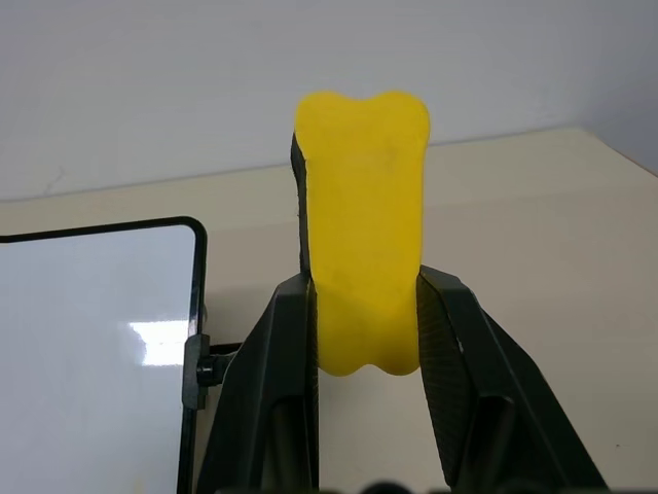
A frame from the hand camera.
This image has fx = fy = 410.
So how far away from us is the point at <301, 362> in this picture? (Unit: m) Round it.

0.06 m

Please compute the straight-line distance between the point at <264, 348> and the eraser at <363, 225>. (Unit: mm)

37 mm

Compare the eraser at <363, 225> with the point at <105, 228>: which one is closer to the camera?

The eraser at <363, 225>

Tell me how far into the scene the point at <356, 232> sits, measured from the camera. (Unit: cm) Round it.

9 cm

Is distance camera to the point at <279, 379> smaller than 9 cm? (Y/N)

Y

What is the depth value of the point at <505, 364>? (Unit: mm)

65 mm

